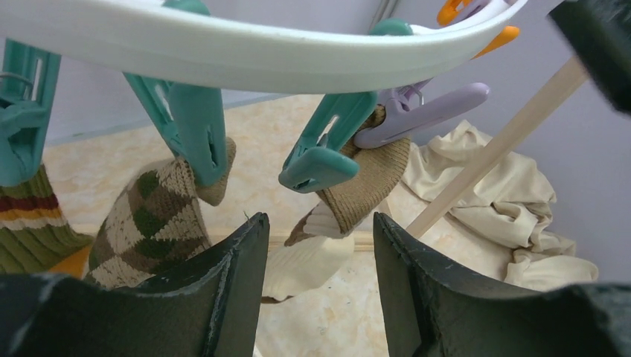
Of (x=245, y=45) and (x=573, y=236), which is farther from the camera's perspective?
(x=573, y=236)

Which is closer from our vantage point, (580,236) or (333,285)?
(333,285)

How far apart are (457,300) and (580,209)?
743 mm

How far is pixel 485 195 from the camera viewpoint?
0.603 meters

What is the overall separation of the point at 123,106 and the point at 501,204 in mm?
698

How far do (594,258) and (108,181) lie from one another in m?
0.880

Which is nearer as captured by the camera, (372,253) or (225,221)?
(225,221)

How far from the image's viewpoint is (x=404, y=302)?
9.2cm

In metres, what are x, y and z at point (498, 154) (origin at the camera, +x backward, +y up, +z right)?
(-0.375, 0.028, 0.209)

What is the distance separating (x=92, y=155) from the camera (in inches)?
18.96

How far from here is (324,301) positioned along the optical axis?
1.483 ft

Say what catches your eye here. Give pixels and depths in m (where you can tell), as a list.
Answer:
- hanger [224, 56]
- tan sock [367, 182]: 0.138 m
- teal peg [318, 166]

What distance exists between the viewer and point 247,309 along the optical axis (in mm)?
105

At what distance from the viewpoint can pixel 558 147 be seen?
61.4 centimetres

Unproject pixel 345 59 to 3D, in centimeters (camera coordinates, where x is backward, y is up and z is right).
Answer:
(-7.1, 2.6, 0.5)

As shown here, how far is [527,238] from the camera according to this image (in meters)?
0.578

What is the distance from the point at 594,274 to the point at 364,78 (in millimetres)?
732

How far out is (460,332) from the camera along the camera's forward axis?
5.6cm
